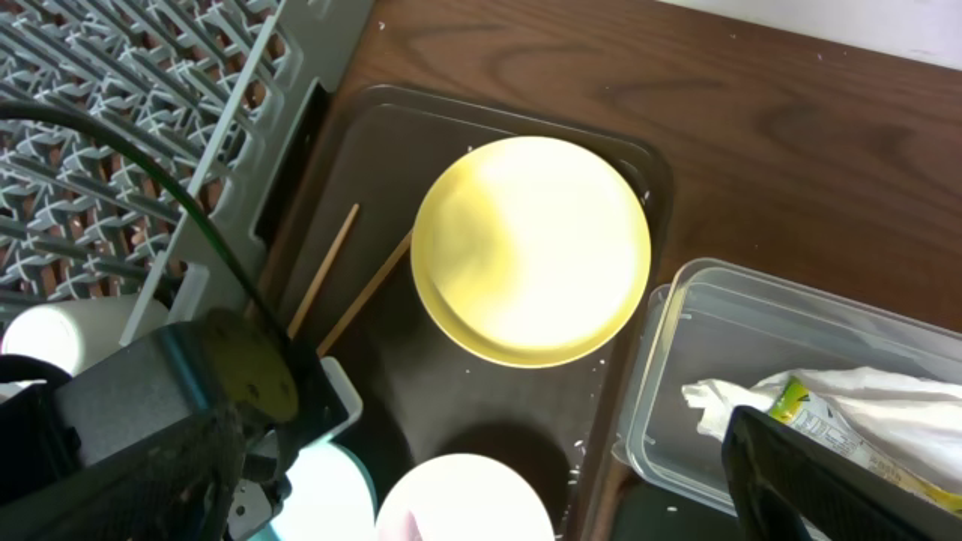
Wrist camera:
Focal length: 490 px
Query: What lateral correction lines the TCP up with the yellow plate at (x=532, y=241)?
(A) left: 4.4 cm
(B) right: 4.4 cm
Result: B
Query: After a 10 cm push forward along its pointing axis, is the end effector still shy of the yellow plate at (x=532, y=241)?
(A) Yes
(B) No
Result: A
